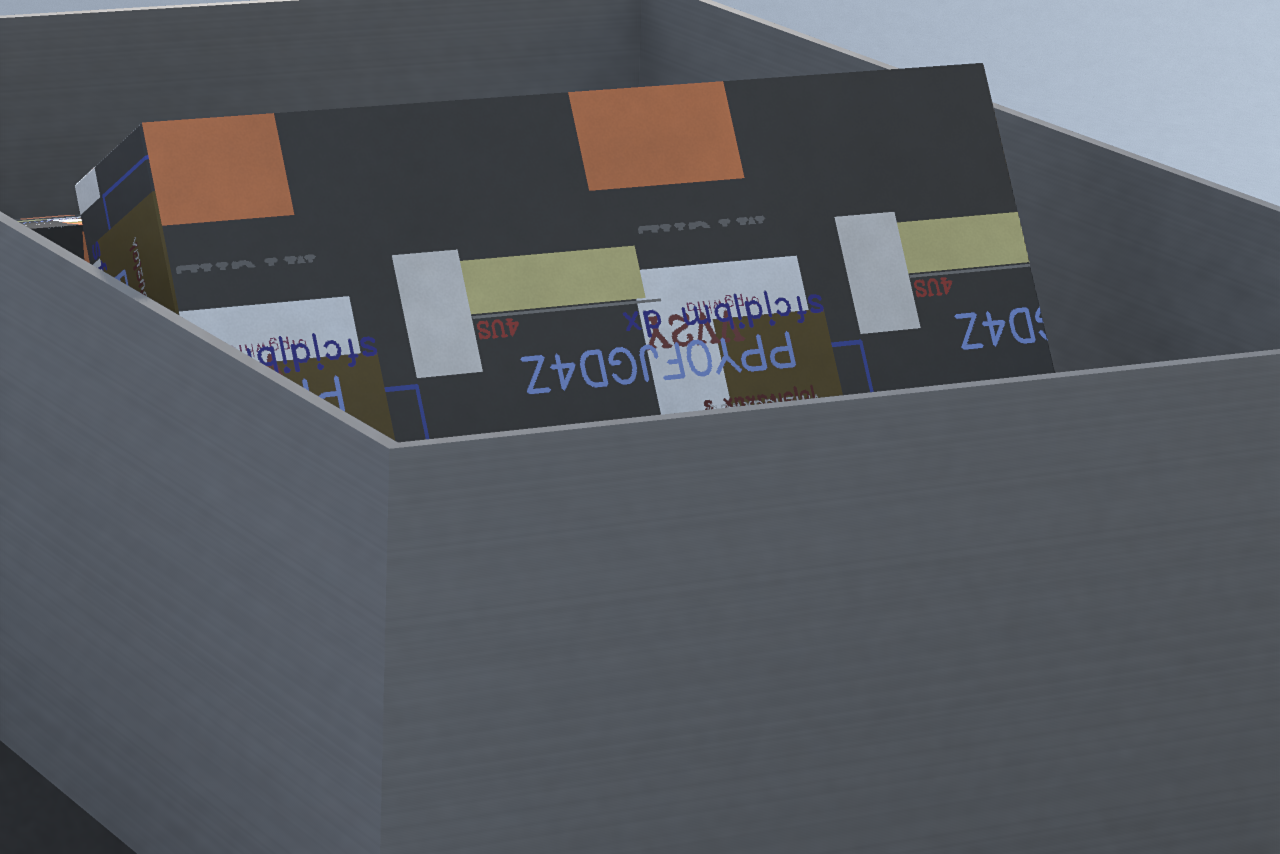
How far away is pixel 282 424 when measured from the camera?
1.369 m

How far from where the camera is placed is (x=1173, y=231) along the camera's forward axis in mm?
1679

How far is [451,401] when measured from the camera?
154.1cm

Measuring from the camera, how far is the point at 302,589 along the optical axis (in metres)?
1.367

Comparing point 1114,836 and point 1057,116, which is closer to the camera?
point 1114,836

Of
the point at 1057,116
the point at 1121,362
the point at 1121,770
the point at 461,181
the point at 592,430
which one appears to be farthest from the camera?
the point at 1057,116

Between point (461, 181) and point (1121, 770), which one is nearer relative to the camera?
point (1121, 770)

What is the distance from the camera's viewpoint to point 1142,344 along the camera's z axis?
5.585 feet

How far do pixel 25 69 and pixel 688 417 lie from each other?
597 millimetres

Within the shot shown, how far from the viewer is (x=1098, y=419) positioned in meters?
1.416

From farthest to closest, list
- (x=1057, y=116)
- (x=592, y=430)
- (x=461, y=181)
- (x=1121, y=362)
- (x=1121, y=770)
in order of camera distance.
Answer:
(x=1057, y=116), (x=1121, y=362), (x=461, y=181), (x=1121, y=770), (x=592, y=430)

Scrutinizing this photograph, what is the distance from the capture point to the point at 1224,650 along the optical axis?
1459 mm

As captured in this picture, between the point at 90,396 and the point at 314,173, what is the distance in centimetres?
10.6

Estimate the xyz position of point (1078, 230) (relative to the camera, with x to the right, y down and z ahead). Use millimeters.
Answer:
(152, -68, 1731)

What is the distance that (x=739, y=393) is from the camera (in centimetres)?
158.7

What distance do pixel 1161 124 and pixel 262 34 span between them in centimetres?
386.8

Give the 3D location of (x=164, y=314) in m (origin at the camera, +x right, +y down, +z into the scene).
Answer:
(-0.137, -0.033, 1.439)

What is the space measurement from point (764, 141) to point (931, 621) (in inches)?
10.25

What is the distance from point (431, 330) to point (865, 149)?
17.5cm

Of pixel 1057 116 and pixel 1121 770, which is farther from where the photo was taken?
pixel 1057 116

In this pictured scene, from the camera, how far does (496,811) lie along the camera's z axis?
1353mm

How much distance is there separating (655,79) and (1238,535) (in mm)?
594

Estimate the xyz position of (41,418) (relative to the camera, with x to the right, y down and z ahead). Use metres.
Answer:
(-0.184, -0.003, 1.531)
